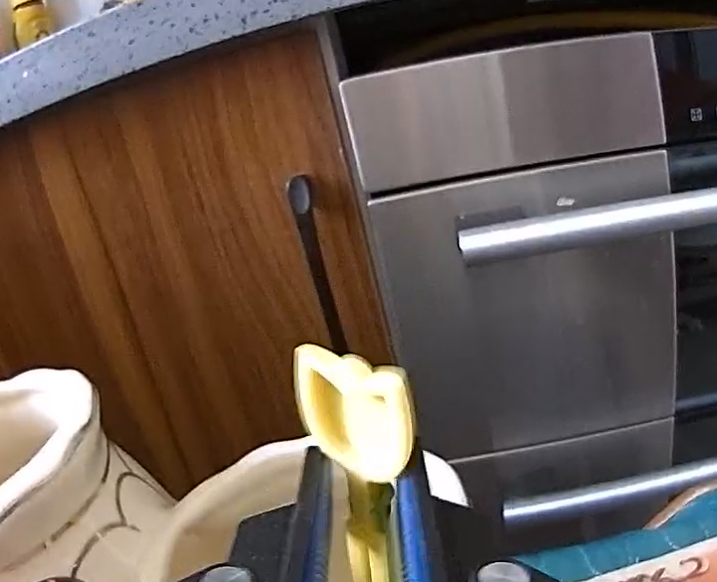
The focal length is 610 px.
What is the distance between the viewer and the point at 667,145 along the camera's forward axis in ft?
1.159

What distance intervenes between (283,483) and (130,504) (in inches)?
1.65

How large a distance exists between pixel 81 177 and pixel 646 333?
41.2 cm

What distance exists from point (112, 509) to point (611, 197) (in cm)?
34.2

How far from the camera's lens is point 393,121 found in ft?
1.191

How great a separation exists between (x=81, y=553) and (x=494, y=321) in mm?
328

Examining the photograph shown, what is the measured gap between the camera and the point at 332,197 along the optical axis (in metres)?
0.384

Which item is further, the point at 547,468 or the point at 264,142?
the point at 547,468

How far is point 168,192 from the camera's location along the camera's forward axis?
39.0cm

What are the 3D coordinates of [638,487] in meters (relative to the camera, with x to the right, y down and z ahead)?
(0.208, 0.144, 0.404)

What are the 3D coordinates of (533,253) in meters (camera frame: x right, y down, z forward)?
(0.100, -0.022, 0.342)

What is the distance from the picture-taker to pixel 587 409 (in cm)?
42.9

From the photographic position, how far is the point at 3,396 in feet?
0.544

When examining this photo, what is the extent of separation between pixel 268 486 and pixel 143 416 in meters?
0.340

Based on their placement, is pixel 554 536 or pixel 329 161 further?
pixel 554 536

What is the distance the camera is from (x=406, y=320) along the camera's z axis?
1.350 ft

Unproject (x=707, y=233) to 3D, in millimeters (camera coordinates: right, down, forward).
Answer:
(239, -41, 371)

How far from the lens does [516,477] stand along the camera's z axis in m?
0.453

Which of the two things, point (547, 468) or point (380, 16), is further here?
point (547, 468)

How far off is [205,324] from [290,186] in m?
0.123

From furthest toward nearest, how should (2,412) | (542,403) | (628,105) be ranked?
(542,403) > (628,105) > (2,412)

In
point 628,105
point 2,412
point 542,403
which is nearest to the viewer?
point 2,412

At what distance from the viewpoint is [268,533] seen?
0.303ft
